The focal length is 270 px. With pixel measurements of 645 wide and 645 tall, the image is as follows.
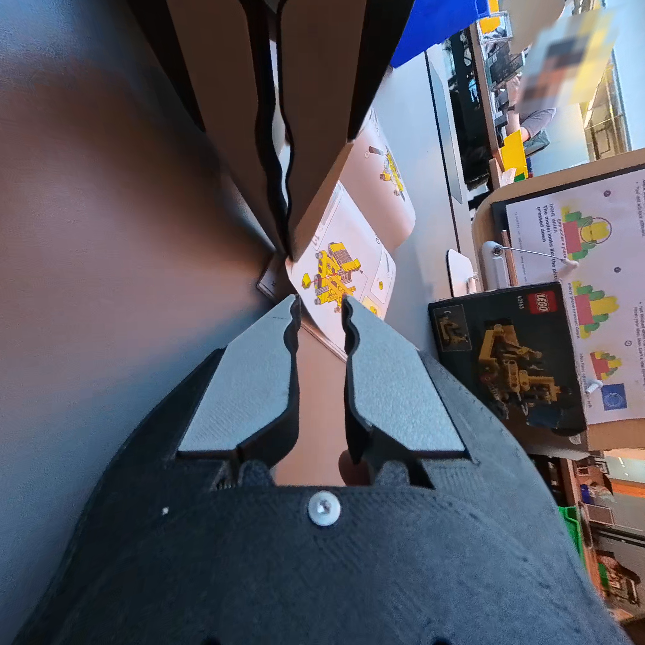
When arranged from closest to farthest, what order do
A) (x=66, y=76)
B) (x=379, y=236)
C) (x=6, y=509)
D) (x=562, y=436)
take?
(x=6, y=509)
(x=66, y=76)
(x=379, y=236)
(x=562, y=436)

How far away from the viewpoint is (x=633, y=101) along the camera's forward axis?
16.344 ft

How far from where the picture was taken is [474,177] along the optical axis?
5.894ft

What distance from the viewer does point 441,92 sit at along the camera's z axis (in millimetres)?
552

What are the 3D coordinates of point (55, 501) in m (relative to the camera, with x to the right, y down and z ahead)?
(-0.075, 0.050, 0.076)

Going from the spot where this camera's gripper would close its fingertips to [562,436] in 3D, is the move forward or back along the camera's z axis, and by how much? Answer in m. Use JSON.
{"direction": "forward", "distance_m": 0.113}

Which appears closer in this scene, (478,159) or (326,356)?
(326,356)

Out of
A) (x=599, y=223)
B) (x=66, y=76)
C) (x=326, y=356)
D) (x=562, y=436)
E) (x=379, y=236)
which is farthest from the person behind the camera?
(x=599, y=223)

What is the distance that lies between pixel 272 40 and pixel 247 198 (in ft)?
0.338

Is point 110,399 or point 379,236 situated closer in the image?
point 110,399

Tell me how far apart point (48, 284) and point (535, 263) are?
42.3cm

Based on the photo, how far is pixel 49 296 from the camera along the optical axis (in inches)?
3.17

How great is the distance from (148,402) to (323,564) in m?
0.082

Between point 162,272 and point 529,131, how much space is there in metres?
2.623

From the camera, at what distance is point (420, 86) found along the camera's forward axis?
0.435m

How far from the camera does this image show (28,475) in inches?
2.86

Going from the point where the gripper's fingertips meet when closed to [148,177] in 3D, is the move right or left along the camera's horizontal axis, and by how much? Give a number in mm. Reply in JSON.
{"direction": "left", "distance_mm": 68}

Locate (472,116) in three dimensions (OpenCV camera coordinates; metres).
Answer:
(0.846, -1.165, 1.530)

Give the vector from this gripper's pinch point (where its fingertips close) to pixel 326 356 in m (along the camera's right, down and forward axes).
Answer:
(0.003, 0.036, 0.020)

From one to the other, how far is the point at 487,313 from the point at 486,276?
7.3cm

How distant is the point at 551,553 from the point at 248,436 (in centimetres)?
6.2

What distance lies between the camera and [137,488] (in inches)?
2.21

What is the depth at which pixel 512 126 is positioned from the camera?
66.67 inches

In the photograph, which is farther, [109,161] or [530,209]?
[530,209]

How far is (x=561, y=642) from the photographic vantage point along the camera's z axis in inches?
1.43

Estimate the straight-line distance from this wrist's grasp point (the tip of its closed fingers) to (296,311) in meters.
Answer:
0.035

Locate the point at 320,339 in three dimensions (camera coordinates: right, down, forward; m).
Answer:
(-0.001, 0.011, 0.169)
